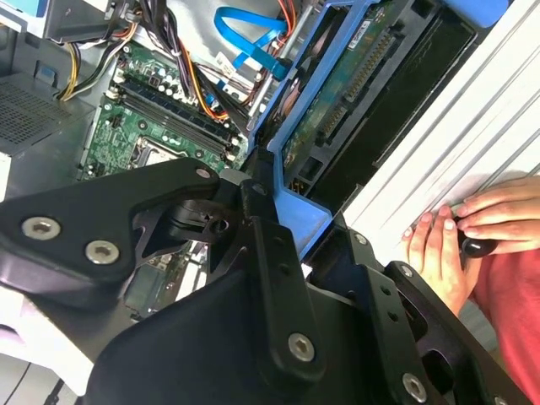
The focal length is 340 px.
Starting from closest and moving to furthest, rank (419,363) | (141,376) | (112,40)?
1. (141,376)
2. (419,363)
3. (112,40)

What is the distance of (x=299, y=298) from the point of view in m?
0.08

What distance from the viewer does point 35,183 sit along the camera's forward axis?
342 mm

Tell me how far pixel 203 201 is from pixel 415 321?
0.08m

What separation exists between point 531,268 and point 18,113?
2.543 feet

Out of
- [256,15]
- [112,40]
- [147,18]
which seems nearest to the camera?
[256,15]

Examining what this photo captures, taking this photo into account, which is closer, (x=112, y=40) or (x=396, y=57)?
(x=396, y=57)

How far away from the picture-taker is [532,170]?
439 millimetres

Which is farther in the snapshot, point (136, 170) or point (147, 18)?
point (147, 18)

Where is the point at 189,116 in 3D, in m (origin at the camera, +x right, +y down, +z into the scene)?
(-0.093, -0.099, 0.393)

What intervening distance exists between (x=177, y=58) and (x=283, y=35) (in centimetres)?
10.0

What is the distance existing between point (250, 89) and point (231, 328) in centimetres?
29.8

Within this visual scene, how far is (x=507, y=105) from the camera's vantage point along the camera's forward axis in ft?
1.30

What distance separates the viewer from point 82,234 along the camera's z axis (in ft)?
0.23

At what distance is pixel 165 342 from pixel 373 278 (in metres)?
0.06

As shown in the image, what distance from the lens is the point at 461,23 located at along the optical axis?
11.2cm

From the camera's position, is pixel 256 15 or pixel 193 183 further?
pixel 256 15

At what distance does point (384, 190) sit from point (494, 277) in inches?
16.00

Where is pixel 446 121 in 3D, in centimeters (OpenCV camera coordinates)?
(22.0, -9.7, 41.0)

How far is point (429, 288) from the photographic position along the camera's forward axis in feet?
0.38

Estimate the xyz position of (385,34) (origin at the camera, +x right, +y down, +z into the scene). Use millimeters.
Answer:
(43, -61, 122)

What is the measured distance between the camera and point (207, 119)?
1.291ft

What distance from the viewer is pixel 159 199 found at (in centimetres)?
9.2
